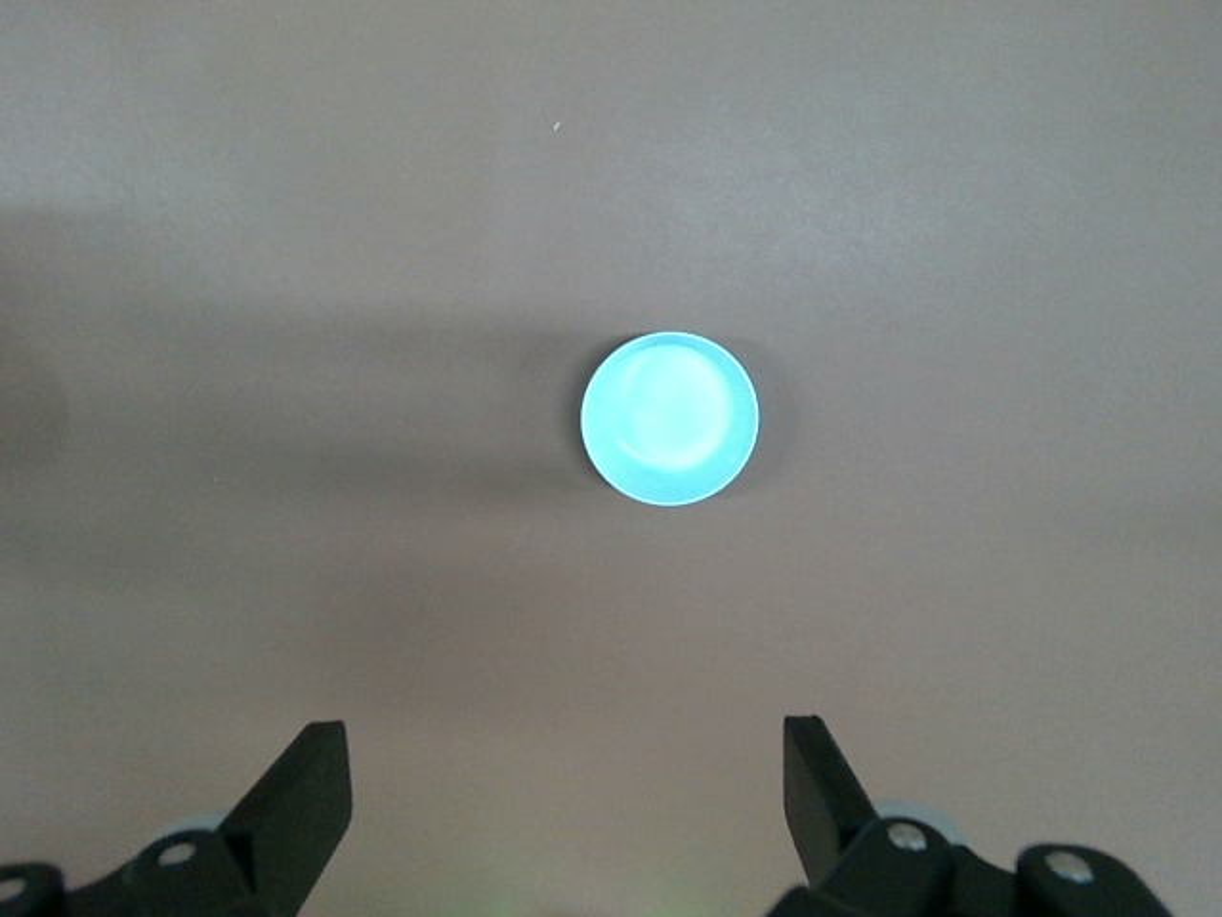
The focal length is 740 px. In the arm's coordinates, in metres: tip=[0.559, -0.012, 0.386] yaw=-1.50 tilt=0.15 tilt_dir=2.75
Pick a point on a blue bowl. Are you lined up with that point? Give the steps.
Blue bowl: at (669, 409)
Where the gripper would land: (630, 412)
Error right in the picture ≈ 0.028 m
Error up in the picture ≈ 0.001 m
Picture right, in the arm's axes = (cos(yaw), sin(yaw)) = (cos(-1.50), sin(-1.50)) = (0.071, -0.997)
Picture up, in the arm's axes = (-sin(yaw), cos(yaw)) = (0.997, 0.071)
Move = error right × picture right + error up × picture up = 0.028 × (0.071, -0.997) + 0.001 × (0.997, 0.071) = (0.003, -0.028) m
New position = tip + move = (0.559, -0.012) + (0.003, -0.028) = (0.562, -0.040) m
Length of the move = √(0.003² + (-0.028)²) = 0.028 m
Lined up (within 0.02 m)? 0.028 ≥ 0.02, so no
